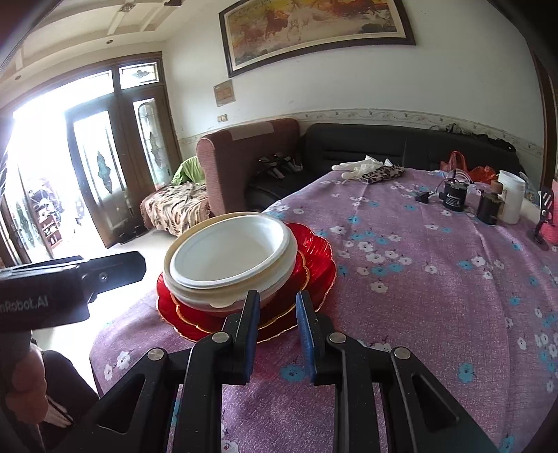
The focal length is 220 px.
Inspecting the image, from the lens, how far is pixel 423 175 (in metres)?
0.540

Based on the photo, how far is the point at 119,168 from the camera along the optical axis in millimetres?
2219

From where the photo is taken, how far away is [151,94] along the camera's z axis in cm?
222.2

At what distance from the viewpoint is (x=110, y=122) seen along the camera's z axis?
1883 millimetres

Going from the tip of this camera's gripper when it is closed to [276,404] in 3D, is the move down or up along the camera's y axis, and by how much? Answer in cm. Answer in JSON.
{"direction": "down", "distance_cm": 9.2}

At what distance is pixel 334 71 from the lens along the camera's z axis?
4.388 ft

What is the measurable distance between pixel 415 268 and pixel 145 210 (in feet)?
8.753

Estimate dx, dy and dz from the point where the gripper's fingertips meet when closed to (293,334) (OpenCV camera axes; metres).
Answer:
(0.016, 0.055, 0.067)

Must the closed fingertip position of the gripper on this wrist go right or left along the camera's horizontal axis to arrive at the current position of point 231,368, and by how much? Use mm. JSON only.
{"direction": "left", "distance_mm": 17}

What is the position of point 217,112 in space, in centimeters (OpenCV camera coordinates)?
(-72.2, -159.6, 224.4)

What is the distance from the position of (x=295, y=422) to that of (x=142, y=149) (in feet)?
10.859

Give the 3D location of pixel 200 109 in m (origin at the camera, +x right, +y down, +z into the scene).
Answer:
(-1.012, -1.758, 2.364)

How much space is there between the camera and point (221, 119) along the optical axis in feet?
7.491

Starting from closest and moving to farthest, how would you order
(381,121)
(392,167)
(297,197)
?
(297,197)
(392,167)
(381,121)

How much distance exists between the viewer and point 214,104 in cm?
220.0

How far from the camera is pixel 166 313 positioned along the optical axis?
7.22 inches

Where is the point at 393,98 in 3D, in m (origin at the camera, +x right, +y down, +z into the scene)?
(0.921, -1.113, 1.212)

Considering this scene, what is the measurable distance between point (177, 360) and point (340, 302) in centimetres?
18.9

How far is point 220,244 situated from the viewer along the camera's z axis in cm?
27.0

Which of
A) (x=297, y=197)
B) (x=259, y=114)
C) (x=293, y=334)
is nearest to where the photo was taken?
(x=293, y=334)

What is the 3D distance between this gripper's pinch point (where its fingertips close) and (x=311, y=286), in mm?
92

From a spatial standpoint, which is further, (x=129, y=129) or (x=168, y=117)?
(x=168, y=117)

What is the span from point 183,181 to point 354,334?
2720mm

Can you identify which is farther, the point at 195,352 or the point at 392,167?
the point at 392,167

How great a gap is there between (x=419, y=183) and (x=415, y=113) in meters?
1.258

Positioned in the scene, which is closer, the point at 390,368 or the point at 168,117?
the point at 390,368
